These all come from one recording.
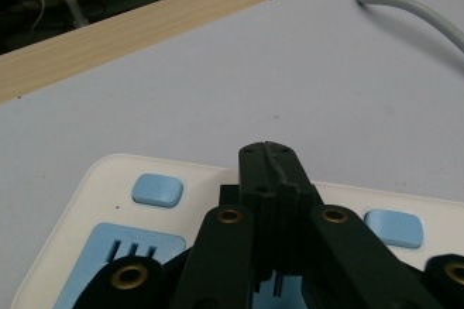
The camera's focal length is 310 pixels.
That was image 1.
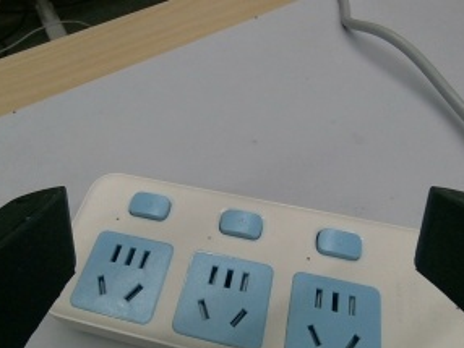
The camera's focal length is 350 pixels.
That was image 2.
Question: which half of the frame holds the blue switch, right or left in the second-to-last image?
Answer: Left.

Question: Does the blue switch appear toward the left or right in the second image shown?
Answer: Right.

